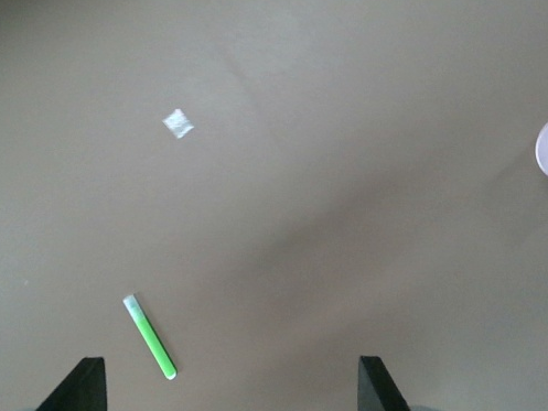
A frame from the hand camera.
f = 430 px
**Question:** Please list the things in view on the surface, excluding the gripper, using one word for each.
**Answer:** Marker, square, disc

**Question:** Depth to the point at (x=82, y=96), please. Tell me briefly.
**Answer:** About 523 millimeters from the camera.

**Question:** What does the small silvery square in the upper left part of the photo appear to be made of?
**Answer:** Shiny foil or tape

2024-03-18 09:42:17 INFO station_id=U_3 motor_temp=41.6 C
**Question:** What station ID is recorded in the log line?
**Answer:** The recorded station ID is U_3.

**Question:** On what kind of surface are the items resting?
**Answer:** A plain greyish-brown surface

